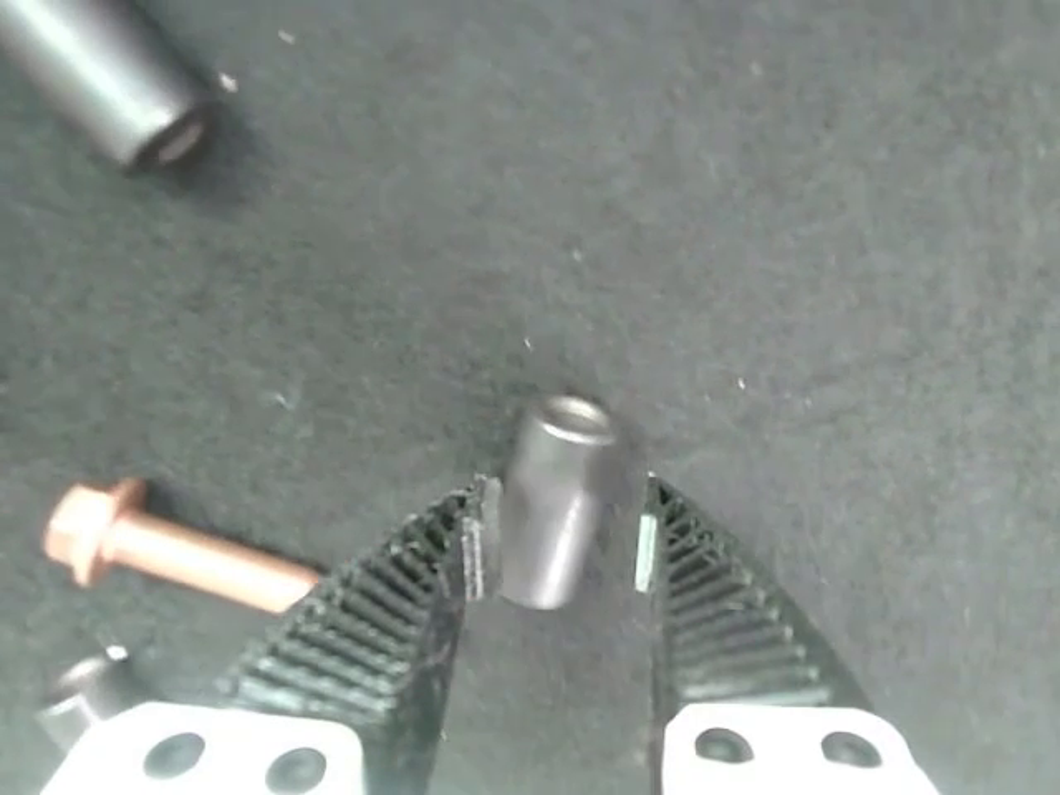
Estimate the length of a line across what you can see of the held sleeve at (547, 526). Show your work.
True span ≈ 3.8 cm
Edge pixels: (524, 604), (587, 400)
Apparent span = √((587 − 524)² + (604 − 400)²) = 214 px
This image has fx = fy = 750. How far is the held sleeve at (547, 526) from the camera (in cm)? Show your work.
Depth = focal length × true span / apparent span = 750 × 3.8 / 214 = 13.3 cm
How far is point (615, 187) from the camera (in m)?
0.12
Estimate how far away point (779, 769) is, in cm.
7.3
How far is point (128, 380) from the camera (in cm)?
14.5
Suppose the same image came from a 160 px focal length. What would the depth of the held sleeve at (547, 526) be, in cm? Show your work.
Depth = focal length × true span / apparent span = 160 × 3.8 / 214 = 2.8 cm
